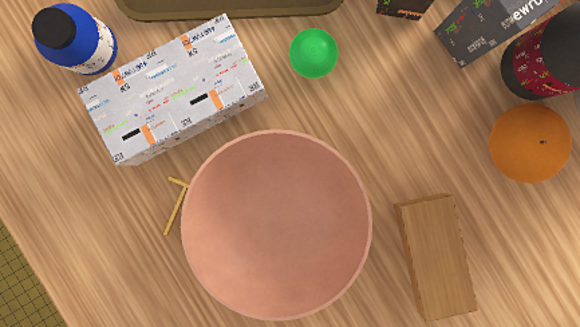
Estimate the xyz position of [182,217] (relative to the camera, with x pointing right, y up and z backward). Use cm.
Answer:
(-8.7, -4.4, -61.4)

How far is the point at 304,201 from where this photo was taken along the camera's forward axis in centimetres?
66.7

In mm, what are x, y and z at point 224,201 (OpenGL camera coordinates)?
(-57, -34, -660)

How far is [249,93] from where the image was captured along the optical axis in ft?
1.951

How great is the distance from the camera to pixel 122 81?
1.958 ft

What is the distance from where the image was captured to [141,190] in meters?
0.674

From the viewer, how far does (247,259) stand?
0.664m

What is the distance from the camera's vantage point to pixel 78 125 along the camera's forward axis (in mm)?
676

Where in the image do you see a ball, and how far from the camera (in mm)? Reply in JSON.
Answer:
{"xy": [314, 52], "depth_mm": 629}

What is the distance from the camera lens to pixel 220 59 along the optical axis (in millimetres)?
595

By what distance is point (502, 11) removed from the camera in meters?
0.485
